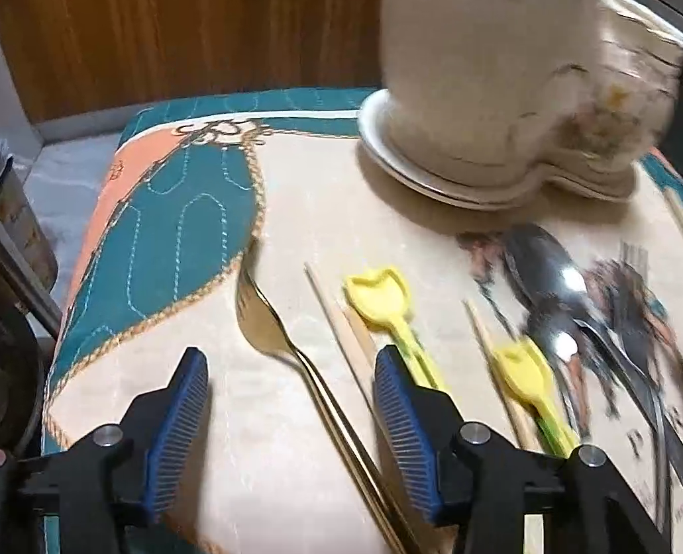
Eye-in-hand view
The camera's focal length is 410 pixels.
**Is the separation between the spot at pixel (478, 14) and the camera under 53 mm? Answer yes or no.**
no

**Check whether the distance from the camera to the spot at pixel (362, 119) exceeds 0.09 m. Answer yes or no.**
yes

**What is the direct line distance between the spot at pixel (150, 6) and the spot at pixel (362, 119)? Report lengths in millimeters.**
Close to 888 mm.

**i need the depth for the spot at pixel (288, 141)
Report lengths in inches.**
Approximately 8.1 in.

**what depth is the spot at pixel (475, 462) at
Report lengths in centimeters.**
It's roughly 7.2 cm from the lens.

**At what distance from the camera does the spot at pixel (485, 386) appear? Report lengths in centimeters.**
The depth is 14.2 cm.

